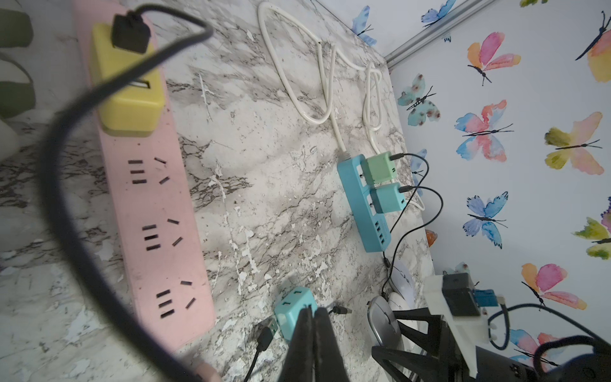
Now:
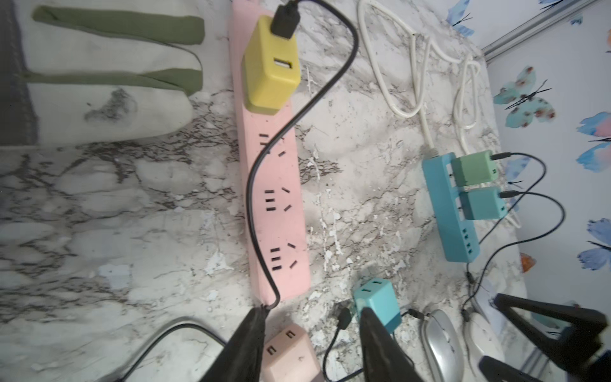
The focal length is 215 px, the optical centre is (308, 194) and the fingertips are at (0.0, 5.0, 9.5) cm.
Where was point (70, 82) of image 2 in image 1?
out of view
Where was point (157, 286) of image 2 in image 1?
out of view
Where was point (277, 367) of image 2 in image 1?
out of view
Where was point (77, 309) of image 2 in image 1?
out of view
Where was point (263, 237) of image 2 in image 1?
[144, 283]
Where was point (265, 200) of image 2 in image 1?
[144, 239]
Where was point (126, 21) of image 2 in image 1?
out of view
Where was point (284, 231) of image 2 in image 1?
[174, 269]
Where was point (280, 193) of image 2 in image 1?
[165, 226]
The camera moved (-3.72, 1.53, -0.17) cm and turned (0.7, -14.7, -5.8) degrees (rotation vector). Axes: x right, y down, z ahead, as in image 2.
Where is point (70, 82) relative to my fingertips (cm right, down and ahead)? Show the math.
In image 1: out of view, so can't triangulate
Estimated depth ≈ 12.7 cm
Right of the camera ≈ -14.1 cm
Down from the camera ≈ -6.2 cm
Offset = (right, down, depth) - fingertips = (-14.1, -6.2, 12.7) - (0.0, 5.0, 9.5) = (-14.1, -11.2, 3.2) cm
Between the fingers? no
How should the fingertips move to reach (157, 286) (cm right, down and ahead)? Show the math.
In image 1: out of view, so can't triangulate
Estimated depth ≈ 14.3 cm
Right of the camera ≈ -10.1 cm
Down from the camera ≈ 5.7 cm
Offset = (right, down, depth) - fingertips = (-10.1, 5.7, 14.3) - (0.0, 5.0, 9.5) = (-10.1, 0.7, 4.8) cm
Between the fingers? no
